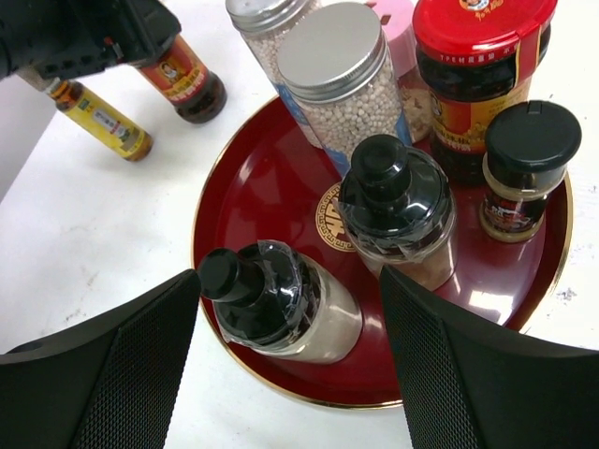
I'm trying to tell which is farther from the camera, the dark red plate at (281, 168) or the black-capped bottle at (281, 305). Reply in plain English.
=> Between the dark red plate at (281, 168) and the black-capped bottle at (281, 305), the one lying at greater depth is the dark red plate.
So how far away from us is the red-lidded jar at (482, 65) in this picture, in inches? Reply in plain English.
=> Along the camera's viewing axis, the red-lidded jar at (482, 65) is 7.0 in out.
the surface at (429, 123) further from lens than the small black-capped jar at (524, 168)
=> yep
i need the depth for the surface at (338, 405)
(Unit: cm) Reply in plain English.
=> From the viewpoint of this photo, the surface at (338, 405) is 24.1 cm away.
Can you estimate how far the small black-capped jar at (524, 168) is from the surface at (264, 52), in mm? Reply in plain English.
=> The actual distance between the surface at (264, 52) and the small black-capped jar at (524, 168) is close to 181 mm.
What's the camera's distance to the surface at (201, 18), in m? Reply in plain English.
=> The surface at (201, 18) is at a depth of 0.538 m.
